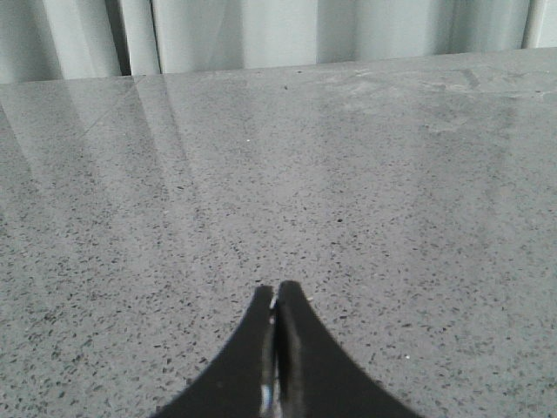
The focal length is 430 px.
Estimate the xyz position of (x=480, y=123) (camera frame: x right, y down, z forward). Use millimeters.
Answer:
(187, -69, 393)

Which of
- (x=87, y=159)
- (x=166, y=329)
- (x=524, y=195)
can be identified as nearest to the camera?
(x=166, y=329)

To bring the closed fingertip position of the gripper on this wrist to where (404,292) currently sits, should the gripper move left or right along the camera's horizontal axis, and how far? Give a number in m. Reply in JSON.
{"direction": "right", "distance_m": 0.061}

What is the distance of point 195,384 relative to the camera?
2.74 inches

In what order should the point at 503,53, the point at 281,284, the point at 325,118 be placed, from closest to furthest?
the point at 281,284 → the point at 325,118 → the point at 503,53

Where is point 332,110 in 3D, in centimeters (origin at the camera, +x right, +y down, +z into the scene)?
(6.1, -9.4, 45.4)

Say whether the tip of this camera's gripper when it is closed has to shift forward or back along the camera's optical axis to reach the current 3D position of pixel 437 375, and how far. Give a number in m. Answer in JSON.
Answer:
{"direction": "forward", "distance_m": 0.055}

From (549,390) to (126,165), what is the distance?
323 millimetres

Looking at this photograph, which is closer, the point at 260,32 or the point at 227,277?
the point at 227,277

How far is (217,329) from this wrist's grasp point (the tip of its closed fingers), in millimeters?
93

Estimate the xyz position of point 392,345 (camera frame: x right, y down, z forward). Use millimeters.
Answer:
(51, 63, 186)

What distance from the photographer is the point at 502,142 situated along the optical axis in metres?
0.355

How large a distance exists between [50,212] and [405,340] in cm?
24.9

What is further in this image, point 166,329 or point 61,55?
point 61,55

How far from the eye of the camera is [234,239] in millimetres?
260

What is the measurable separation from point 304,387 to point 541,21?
0.694 m

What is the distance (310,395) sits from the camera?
65mm

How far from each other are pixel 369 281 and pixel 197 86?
1.374 ft

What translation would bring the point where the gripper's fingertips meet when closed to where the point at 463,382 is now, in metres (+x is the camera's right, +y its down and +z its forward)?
(0.070, 0.039, 0.052)

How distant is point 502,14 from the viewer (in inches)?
23.77

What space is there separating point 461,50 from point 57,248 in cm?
60.6

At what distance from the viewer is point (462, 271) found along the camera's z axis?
0.733ft

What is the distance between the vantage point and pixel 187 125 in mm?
441

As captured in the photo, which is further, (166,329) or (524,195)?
(524,195)

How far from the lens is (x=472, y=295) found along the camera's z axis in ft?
0.683

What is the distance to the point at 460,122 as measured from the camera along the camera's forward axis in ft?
1.308

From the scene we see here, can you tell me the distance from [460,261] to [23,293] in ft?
0.768
